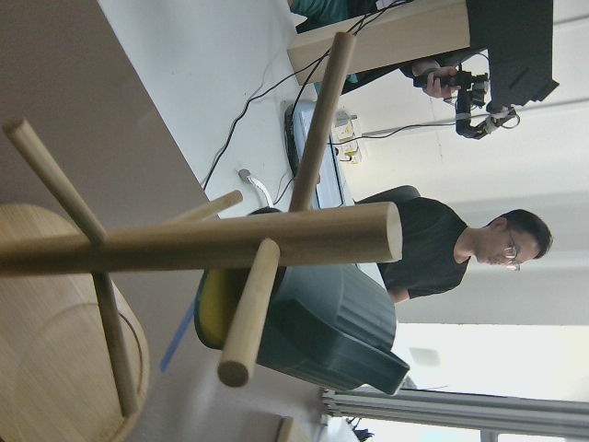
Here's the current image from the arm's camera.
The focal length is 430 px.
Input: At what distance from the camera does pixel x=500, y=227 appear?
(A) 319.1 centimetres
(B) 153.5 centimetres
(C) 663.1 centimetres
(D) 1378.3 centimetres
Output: B
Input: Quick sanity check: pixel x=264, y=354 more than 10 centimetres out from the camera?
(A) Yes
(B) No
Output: A
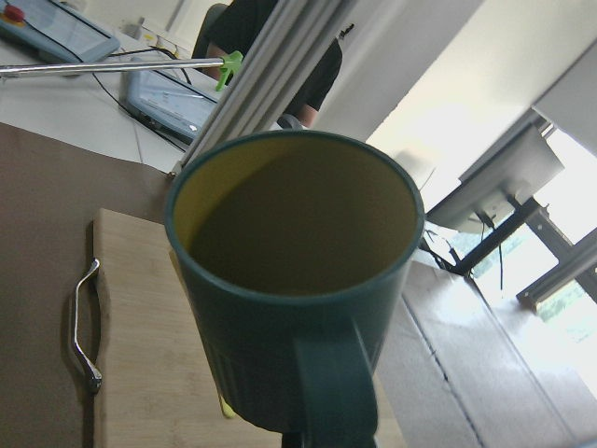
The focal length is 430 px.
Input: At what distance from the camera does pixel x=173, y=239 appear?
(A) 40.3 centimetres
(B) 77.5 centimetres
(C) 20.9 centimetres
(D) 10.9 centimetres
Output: D
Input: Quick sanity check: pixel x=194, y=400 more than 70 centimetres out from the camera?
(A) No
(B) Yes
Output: A
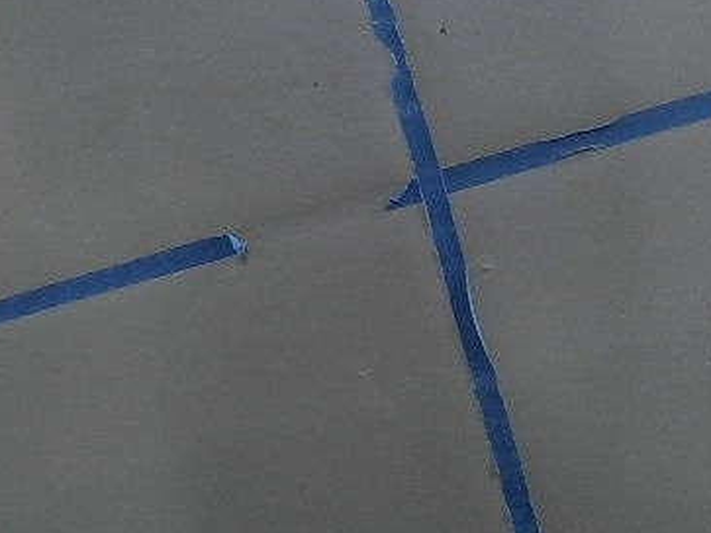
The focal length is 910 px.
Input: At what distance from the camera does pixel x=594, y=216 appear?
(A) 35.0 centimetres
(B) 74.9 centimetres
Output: A
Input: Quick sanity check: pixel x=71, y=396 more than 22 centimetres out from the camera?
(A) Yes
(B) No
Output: A
